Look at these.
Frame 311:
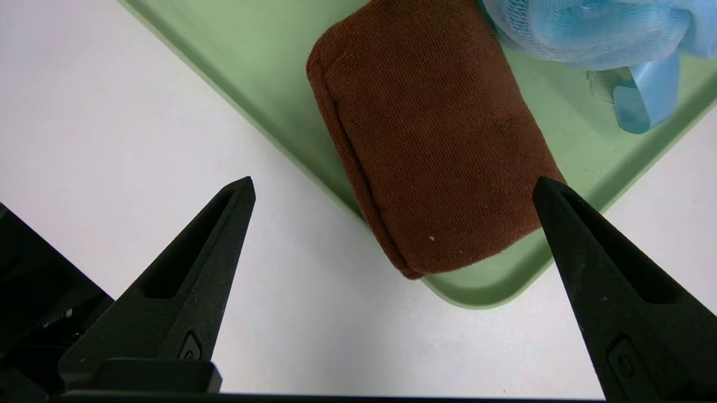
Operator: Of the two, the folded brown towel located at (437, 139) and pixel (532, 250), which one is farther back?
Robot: pixel (532, 250)
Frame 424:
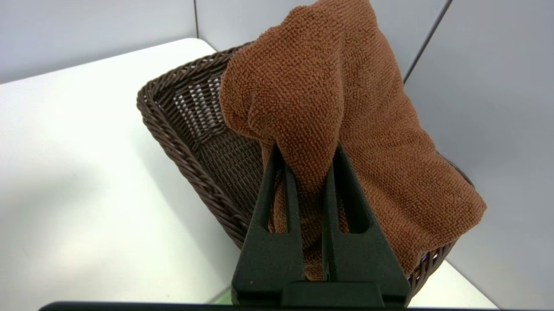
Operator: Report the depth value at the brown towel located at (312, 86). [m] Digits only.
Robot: 0.093
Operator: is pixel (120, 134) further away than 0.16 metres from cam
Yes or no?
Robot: yes
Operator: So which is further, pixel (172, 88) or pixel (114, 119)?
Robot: pixel (114, 119)
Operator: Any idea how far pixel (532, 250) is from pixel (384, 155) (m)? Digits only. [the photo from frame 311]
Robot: 0.114
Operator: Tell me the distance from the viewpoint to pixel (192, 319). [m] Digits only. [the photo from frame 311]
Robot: 0.075
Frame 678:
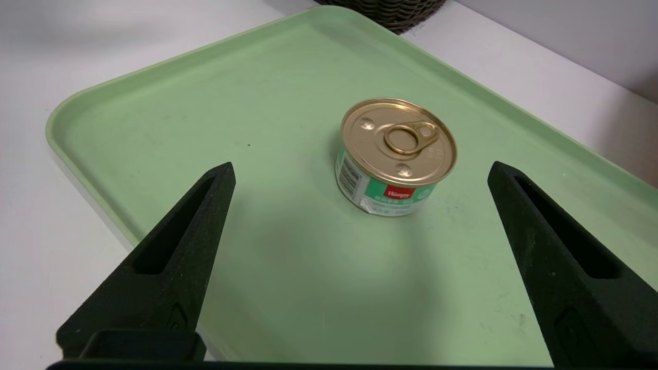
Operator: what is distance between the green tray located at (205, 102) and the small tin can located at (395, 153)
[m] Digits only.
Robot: 0.138
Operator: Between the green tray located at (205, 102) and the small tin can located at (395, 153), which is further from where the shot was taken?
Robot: green tray
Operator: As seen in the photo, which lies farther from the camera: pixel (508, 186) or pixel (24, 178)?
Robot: pixel (24, 178)
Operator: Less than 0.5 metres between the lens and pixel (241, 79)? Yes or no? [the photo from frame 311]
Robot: yes
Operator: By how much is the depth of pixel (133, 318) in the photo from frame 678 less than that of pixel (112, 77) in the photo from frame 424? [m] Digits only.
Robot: 0.369
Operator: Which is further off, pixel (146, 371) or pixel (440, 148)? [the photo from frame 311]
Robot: pixel (440, 148)
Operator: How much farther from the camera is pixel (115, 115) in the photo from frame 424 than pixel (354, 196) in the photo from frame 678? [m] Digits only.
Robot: 0.195
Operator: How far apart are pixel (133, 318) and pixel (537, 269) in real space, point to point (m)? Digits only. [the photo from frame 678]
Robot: 0.094
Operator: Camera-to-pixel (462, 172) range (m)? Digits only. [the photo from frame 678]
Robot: 0.227
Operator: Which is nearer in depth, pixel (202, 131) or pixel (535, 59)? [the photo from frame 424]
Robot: pixel (535, 59)
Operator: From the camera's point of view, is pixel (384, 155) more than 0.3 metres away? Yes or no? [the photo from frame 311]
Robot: no
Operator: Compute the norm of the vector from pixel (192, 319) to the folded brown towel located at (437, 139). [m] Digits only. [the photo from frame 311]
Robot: 0.111
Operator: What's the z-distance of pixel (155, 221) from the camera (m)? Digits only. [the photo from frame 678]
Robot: 0.173
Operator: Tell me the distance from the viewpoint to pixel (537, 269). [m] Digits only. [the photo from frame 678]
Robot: 0.087
